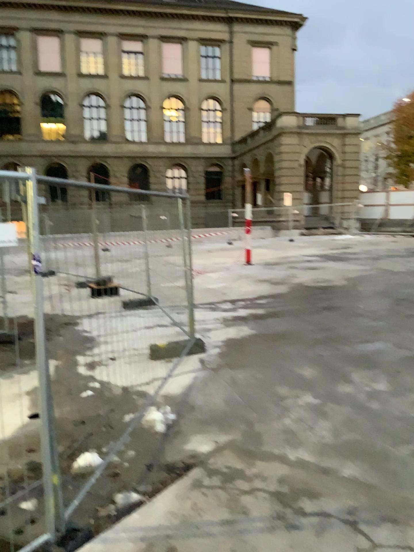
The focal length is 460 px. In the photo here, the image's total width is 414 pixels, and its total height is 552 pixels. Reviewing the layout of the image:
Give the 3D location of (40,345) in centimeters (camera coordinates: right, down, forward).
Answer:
(-80, 36, 221)

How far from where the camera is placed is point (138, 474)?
3.13 meters

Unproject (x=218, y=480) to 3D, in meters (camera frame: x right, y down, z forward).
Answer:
(0.08, 1.37, 2.98)

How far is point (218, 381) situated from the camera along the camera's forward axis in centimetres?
479

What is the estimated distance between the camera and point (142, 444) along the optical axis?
11.8 ft

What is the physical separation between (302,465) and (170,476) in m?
0.90

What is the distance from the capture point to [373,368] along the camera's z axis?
16.0ft

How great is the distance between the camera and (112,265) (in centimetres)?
315

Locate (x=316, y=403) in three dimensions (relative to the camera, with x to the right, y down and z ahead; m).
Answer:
(1.00, 1.20, 4.14)

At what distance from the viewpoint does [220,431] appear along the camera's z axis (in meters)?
3.74

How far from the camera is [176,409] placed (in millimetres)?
4211

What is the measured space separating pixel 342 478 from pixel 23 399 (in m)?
3.28

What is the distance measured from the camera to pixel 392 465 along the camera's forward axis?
10.1ft

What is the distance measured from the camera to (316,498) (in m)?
2.73
